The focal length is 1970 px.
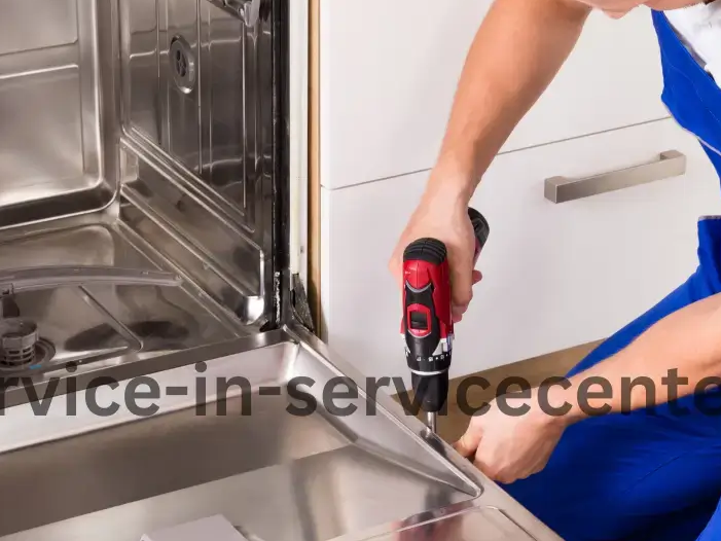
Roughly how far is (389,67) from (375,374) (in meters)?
0.34

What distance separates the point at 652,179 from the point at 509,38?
346mm

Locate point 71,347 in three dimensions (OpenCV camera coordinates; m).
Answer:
(-0.31, 0.08, 2.10)

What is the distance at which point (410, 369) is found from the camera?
1835 mm

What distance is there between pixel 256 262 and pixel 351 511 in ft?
1.48

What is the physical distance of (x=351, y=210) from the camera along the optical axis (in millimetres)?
1970

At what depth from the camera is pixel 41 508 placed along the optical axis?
5.80ft

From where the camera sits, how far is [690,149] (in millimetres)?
2162

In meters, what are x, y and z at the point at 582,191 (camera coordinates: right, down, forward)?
(0.24, -0.08, 2.09)

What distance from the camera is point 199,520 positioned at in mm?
1712

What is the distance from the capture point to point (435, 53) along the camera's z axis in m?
1.95

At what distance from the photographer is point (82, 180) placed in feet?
7.86

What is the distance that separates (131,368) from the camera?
1930mm

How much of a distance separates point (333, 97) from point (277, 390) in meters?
0.29

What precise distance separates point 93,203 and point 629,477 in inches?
30.2

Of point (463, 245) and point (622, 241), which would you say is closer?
point (463, 245)

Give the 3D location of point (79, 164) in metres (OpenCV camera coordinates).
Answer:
(-0.34, -0.13, 2.39)

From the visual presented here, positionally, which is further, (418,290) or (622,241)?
(622,241)

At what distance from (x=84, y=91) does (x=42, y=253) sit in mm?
214

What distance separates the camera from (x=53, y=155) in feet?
7.79
